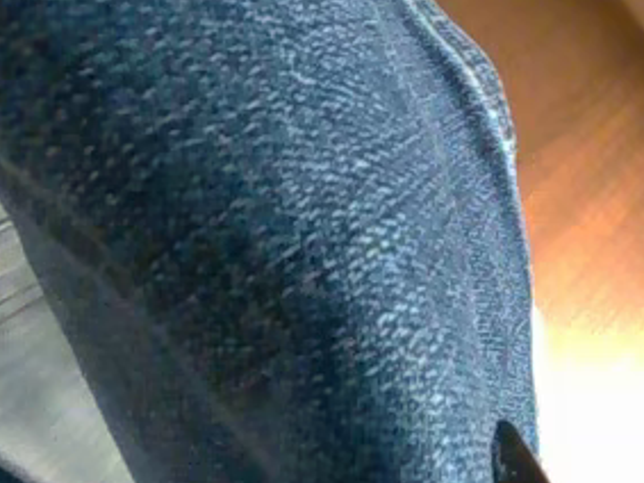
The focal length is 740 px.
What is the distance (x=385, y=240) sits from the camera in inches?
3.08

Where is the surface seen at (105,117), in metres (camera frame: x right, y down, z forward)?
(-0.020, -0.012, 0.074)

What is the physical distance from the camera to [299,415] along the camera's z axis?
2.94 inches

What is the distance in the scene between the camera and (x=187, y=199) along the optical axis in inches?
2.94

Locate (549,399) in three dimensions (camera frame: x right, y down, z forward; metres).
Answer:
(0.181, 0.126, 0.576)

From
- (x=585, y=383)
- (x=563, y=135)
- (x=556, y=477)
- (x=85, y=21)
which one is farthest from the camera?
(x=563, y=135)

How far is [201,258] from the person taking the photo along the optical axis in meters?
0.075

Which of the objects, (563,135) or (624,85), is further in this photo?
(624,85)

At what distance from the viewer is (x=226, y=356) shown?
0.253 feet

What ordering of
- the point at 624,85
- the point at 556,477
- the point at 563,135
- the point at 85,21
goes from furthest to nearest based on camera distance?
the point at 624,85, the point at 563,135, the point at 556,477, the point at 85,21

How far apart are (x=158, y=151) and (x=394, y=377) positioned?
0.105 ft

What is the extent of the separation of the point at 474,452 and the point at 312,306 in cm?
2.3

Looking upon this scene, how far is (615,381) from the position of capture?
616mm

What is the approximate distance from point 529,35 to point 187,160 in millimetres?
714

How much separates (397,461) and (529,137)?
63.7cm

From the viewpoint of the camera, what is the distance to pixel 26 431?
0.328 metres

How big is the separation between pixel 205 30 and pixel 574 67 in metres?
0.737

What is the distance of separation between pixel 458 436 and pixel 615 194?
688 millimetres

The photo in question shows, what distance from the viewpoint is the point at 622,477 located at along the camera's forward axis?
1.918 feet

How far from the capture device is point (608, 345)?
0.626 metres

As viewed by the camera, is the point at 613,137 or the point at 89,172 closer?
the point at 89,172

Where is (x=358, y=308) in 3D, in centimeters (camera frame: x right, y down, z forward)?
(0.4, 0.7, 7.5)

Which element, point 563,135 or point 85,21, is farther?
point 563,135
